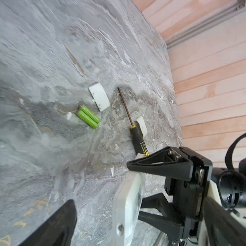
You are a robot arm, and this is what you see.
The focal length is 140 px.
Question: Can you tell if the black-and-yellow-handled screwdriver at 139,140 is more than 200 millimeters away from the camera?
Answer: Yes.

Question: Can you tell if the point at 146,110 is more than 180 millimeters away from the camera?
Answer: Yes.

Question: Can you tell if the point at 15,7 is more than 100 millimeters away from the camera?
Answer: Yes.

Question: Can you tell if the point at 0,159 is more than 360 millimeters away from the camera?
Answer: No.

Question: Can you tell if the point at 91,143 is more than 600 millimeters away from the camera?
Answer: No.

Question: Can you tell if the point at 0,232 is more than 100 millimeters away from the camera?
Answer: Yes.

